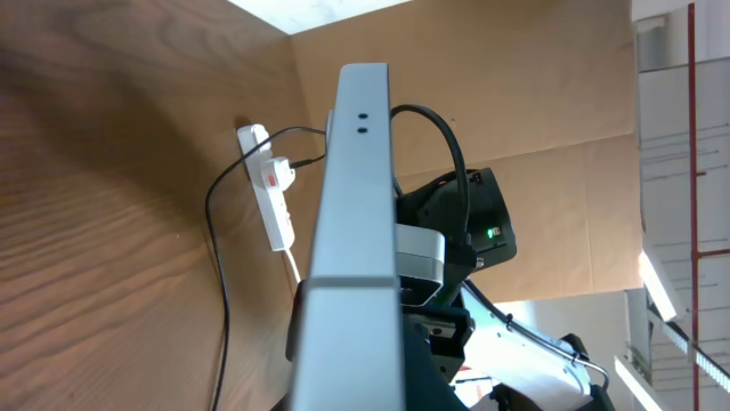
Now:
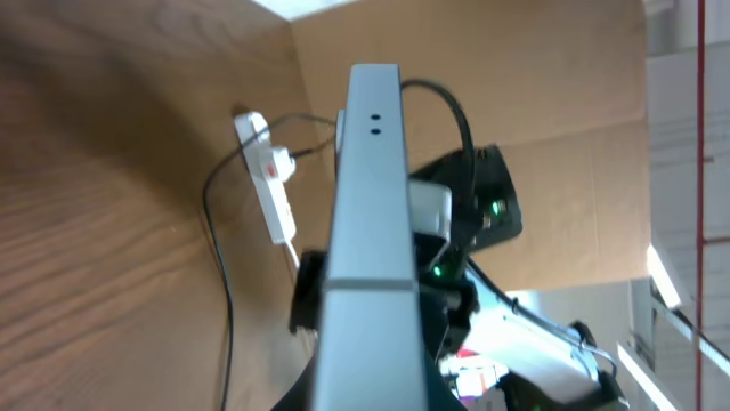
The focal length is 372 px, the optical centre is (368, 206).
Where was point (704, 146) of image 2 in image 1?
[697, 160]
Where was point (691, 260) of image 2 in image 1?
[686, 273]
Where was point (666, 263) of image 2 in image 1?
[661, 275]
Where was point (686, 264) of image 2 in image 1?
[681, 276]
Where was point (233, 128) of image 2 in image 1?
[236, 139]
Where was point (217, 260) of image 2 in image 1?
[218, 266]
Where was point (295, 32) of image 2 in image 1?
[296, 45]
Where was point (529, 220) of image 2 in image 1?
[523, 234]
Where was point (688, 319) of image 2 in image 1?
[684, 331]
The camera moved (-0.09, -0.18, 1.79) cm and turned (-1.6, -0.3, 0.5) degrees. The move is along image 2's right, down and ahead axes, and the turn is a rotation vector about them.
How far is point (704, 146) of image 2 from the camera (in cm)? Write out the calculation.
In image 1: (697, 160)
Lens distortion: small
With the camera's turn undone = (697, 160) rotated by (1.6, 0.3, -0.5) degrees = (701, 146)
Parallax in x = 701 - 704 = -3 px, too small to triangulate
Estimated depth ~ 287.4 cm
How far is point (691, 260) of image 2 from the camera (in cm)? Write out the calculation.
In image 1: (686, 273)
Lens distortion: small
With the camera's turn undone = (686, 273) rotated by (1.6, 0.3, -0.5) degrees = (688, 260)
Parallax in x = 688 - 691 = -3 px, too small to triangulate
Estimated depth ~ 312.2 cm
